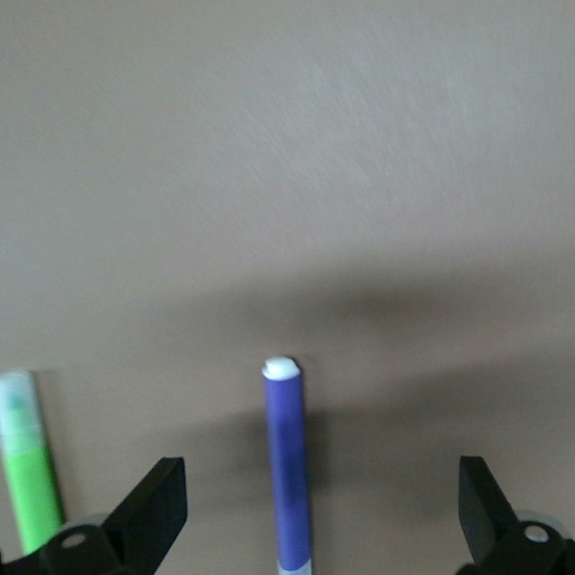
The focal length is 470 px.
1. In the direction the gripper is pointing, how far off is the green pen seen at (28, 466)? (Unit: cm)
4.4 centimeters
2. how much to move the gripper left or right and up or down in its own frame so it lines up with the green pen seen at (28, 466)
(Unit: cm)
left: 13.8 centimeters / down: 2.1 centimeters
